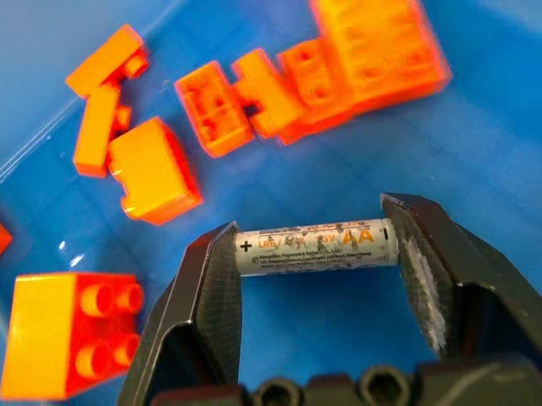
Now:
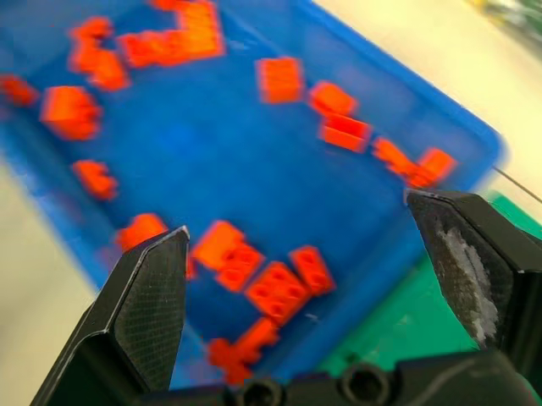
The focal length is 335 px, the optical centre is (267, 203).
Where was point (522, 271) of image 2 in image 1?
on the gripper
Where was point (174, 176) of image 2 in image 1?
out of view
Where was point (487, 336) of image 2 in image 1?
on the gripper
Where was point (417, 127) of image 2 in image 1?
out of view
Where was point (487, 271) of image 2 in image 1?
on the gripper
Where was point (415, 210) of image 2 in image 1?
on the gripper
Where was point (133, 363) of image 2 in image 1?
on the gripper
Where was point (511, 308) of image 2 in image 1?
on the gripper
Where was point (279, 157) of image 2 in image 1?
out of view
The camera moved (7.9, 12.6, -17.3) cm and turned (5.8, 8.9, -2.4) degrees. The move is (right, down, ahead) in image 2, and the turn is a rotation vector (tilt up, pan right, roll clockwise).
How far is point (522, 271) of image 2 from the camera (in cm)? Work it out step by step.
Match in image 1: it moves with the camera, so can't triangulate
Depth by eye ≈ 5.7 cm
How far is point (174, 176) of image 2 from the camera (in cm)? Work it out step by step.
Match in image 1: out of view, so can't triangulate
Depth by eye ≈ 25.2 cm
